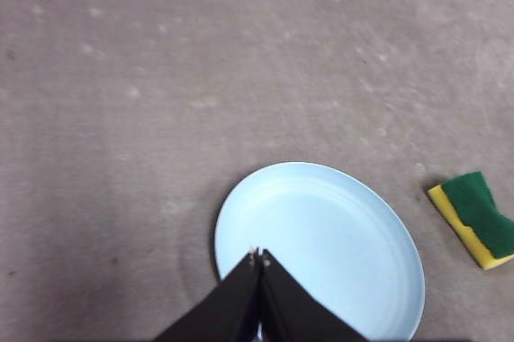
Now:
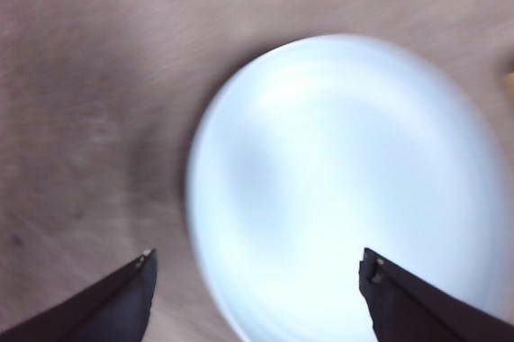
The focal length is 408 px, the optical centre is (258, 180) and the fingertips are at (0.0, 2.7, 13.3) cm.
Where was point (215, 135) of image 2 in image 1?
[231, 209]
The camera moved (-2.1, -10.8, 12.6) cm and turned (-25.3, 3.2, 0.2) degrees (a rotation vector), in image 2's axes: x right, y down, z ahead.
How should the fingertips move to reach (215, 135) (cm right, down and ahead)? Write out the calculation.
Match in image 1: (231, 209)
Lens distortion: small
With the camera's turn undone = (231, 209) rotated by (25.3, -3.2, -0.2) degrees = (205, 21)
Disparity in y = 21 - 135 = -114 px
Pixels from centre = 21 - 180 = -159 px
Depth = (focal length * move down - pixels from centre * move ahead) / disparity = (408 * (-10.8) - (-159) * 12.6) / (-114) = (-4406.4 - (-2003.4)) / (-114) = -2403 / (-114) = 21.1 cm
Right of the camera = (x - centre x) * depth / focal length = (215 - 258) * 21.1 / 408 = -2.2 cm
Down from the camera = (y - centre y) * depth / focal length = (135 - 180) * 21.1 / 408 = -2.3 cm
Offset = (right, down, depth) - fingertips = (-2.2, -2.3, 21.1) - (0.0, 2.7, 13.3) = (-2.2, -5.0, 7.8) cm
Would the fingertips close on that exact spot? no
